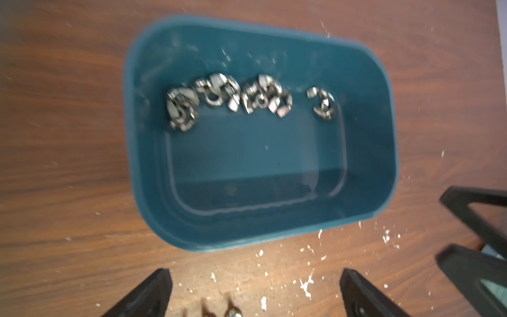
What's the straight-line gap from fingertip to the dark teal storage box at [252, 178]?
11.9 cm.
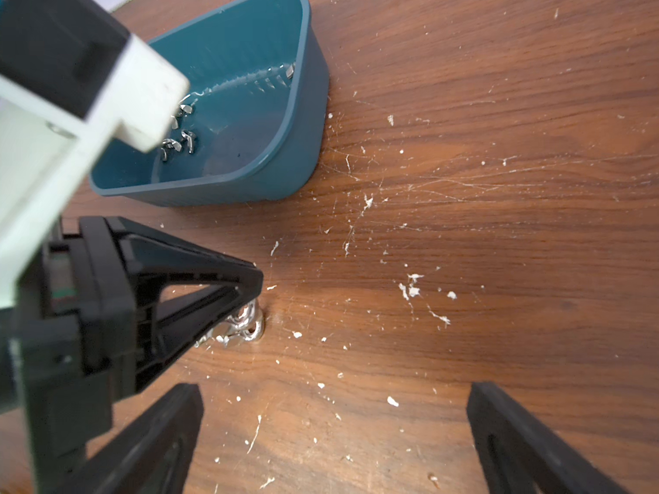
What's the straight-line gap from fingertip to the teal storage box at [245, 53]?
31.3 cm.
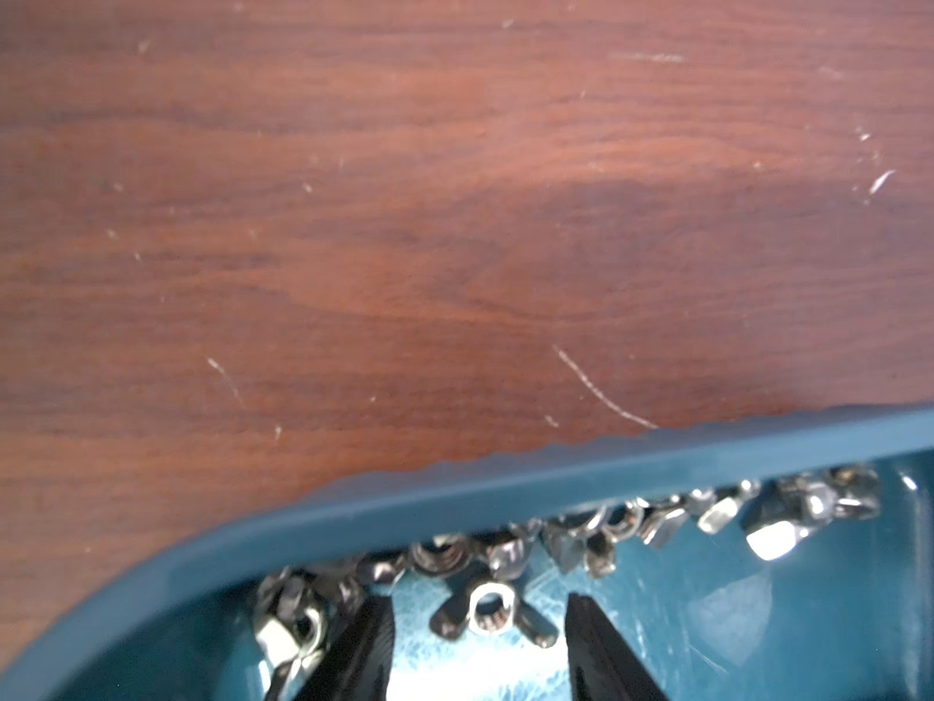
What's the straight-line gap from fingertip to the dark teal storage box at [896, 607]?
15.8 cm.
